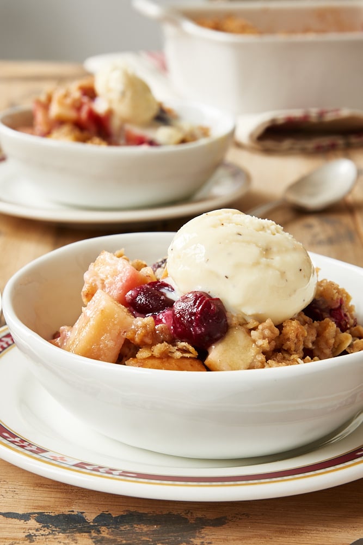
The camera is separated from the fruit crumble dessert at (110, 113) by 694mm.
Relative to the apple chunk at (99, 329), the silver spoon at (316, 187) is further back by 356mm.
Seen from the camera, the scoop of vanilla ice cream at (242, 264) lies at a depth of 418mm.
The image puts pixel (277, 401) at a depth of 378mm.
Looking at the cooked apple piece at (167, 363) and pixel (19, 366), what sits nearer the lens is the cooked apple piece at (167, 363).
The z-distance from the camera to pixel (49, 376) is 400mm.
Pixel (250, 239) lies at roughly 427mm from the camera.
